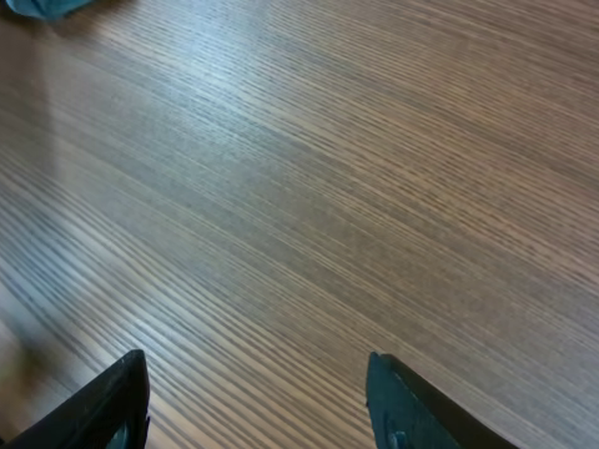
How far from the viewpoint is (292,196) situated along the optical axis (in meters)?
0.28

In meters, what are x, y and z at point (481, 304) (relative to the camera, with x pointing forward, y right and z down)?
(0.254, 0.109, 0.049)

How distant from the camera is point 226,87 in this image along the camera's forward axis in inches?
11.26

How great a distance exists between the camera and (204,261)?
0.29 m

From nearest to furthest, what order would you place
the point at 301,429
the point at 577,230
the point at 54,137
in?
the point at 577,230 < the point at 301,429 < the point at 54,137

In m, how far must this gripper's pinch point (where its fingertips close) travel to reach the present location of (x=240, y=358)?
0.21

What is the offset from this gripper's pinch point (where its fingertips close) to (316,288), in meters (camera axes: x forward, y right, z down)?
(0.180, 0.019, 0.009)

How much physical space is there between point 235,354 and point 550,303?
0.20 m

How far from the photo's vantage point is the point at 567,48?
0.795ft

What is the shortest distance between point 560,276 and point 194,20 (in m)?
0.29

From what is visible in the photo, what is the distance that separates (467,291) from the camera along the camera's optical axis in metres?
0.26

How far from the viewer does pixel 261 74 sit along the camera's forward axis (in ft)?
0.92

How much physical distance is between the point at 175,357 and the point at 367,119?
0.722 feet

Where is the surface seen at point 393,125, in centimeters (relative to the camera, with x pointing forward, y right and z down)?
(26.3, 5.9, -6.3)

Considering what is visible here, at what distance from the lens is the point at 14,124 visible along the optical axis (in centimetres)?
32.7

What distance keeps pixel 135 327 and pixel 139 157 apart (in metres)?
0.13

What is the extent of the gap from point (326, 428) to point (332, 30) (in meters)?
0.27

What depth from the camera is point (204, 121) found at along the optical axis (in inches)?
11.43

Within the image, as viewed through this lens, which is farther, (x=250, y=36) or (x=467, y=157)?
(x=250, y=36)

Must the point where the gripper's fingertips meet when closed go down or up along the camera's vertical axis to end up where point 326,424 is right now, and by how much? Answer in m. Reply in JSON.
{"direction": "down", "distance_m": 0.101}

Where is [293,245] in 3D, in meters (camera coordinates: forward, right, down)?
(0.278, -0.004, 0.014)

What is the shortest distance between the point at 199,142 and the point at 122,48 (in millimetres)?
102

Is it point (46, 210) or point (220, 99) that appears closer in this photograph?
point (220, 99)

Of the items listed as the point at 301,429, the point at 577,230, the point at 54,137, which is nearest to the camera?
the point at 577,230

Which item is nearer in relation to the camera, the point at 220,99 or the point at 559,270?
the point at 559,270

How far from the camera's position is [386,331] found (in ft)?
0.87

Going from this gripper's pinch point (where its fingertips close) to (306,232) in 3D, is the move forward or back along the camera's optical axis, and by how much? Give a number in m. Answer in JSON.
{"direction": "forward", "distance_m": 0.181}
